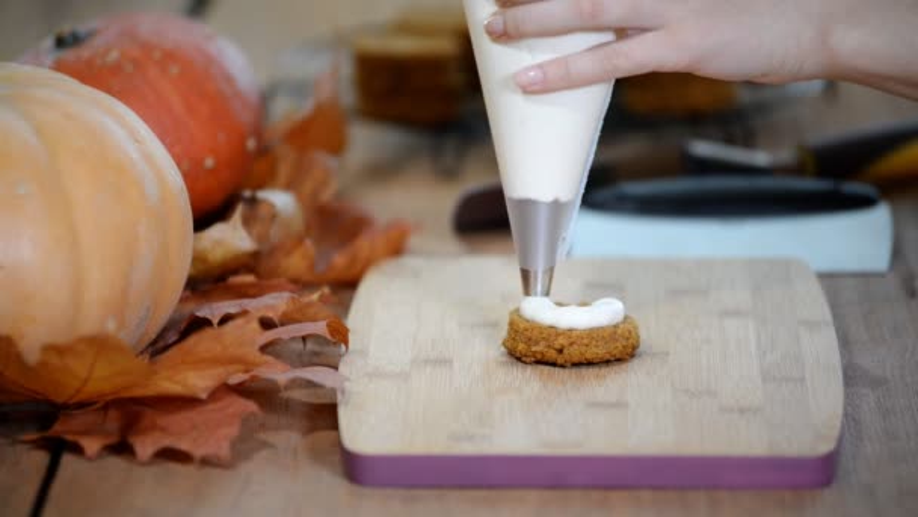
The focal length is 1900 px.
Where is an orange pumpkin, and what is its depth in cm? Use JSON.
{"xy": [171, 91], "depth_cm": 118.8}
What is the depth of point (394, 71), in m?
1.46
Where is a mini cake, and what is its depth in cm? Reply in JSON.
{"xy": [571, 333], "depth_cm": 99.1}
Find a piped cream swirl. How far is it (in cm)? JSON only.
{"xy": [572, 313], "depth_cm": 99.7}
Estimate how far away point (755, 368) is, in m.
0.99
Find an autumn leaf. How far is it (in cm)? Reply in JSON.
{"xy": [159, 425], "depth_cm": 94.8}
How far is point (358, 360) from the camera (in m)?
1.01
